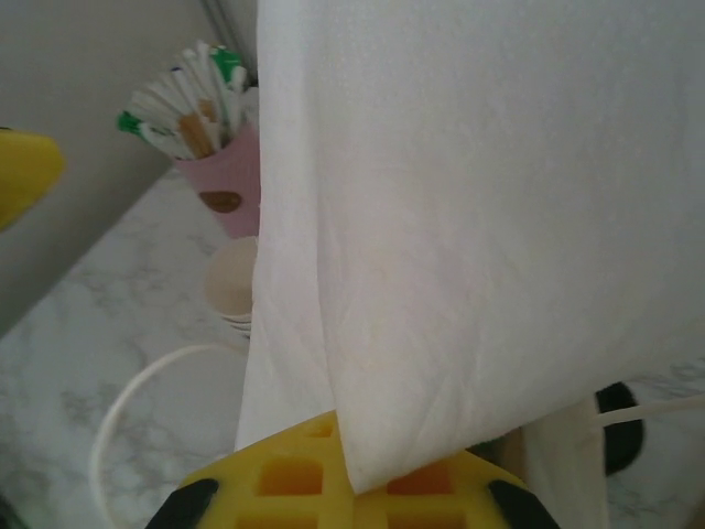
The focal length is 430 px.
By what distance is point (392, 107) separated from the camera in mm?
65

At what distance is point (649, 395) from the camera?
0.406m

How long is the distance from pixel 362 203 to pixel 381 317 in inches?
0.69

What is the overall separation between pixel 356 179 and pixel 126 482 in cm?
52.7

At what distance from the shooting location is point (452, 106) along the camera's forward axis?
6.2cm

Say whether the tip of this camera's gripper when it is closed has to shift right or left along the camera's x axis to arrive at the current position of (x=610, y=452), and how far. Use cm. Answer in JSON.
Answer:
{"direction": "right", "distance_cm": 20.2}

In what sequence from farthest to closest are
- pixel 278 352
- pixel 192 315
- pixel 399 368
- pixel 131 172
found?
pixel 131 172 > pixel 192 315 > pixel 278 352 > pixel 399 368

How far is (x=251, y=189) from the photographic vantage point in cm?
54.5

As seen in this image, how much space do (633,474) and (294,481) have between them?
42.2 cm

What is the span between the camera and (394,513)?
57mm

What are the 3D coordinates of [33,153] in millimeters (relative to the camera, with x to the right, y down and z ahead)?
(-152, -55, 205)

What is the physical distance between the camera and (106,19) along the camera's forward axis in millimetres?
630

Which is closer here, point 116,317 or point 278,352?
point 278,352

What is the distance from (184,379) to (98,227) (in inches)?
13.78

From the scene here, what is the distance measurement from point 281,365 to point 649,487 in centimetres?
40.2

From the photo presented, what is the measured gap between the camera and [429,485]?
0.068 m

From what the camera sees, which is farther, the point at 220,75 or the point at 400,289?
the point at 220,75

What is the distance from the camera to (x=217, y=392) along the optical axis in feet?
1.638

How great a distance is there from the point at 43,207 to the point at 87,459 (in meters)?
0.386

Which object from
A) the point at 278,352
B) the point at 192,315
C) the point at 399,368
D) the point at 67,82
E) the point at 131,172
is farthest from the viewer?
the point at 131,172

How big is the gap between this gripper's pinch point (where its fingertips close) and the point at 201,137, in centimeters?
44.0

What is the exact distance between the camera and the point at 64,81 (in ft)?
2.014

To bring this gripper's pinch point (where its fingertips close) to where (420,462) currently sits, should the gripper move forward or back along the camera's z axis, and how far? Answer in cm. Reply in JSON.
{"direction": "back", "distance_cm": 3.4}

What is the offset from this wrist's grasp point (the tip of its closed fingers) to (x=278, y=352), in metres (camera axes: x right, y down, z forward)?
(-0.021, -0.012, 0.029)

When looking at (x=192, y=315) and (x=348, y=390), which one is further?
(x=192, y=315)

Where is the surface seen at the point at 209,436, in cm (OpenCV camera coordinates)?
(-15.6, 18.5, 47.3)

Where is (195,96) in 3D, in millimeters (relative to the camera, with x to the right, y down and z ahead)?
(-187, -204, 513)
